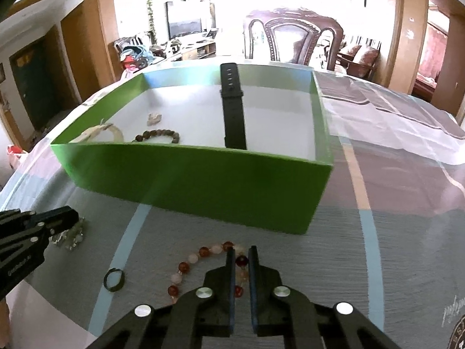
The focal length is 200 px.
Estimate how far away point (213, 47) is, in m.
3.736
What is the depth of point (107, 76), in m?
2.176
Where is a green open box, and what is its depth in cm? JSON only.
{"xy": [196, 181], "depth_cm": 13.4}
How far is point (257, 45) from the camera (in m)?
0.745
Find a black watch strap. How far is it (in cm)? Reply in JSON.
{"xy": [233, 112], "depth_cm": 17.3}
